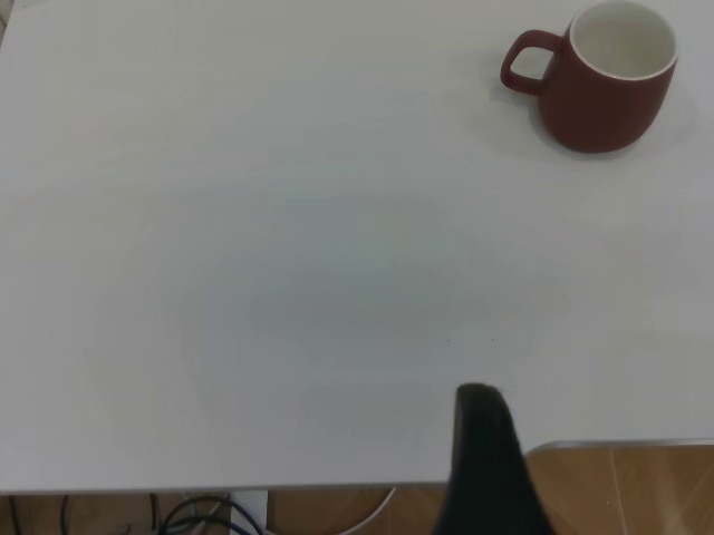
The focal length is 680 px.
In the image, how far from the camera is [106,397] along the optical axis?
49.1cm

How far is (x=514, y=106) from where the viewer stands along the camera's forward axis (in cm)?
59.2

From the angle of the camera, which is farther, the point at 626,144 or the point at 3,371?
the point at 626,144

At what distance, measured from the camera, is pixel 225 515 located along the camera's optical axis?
1359 millimetres

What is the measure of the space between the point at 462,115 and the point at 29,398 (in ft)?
1.333

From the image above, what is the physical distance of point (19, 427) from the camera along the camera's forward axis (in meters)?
0.484

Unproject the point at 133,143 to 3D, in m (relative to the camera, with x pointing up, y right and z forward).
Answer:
(0.113, -0.197, 0.586)

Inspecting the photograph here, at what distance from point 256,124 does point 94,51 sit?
17.5cm

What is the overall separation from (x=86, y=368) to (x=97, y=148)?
19.5cm

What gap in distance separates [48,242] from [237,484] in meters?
0.249

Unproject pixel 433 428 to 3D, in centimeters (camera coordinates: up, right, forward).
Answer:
(-10.7, 4.8, 47.5)

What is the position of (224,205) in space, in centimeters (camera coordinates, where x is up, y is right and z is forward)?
(5.7, -11.4, 55.7)

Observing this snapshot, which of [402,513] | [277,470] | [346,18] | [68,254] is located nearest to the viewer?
[277,470]

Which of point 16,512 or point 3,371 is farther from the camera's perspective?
point 16,512

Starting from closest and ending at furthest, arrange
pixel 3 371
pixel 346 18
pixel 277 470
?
pixel 277 470, pixel 3 371, pixel 346 18

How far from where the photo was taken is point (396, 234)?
54.2cm

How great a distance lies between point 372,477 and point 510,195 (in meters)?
0.249

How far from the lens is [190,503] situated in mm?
1373

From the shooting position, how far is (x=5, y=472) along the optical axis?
0.471 meters

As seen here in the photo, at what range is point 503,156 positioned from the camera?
0.570m

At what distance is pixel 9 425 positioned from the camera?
485 millimetres

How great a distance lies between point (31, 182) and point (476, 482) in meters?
0.570

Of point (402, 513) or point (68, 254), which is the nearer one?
point (68, 254)
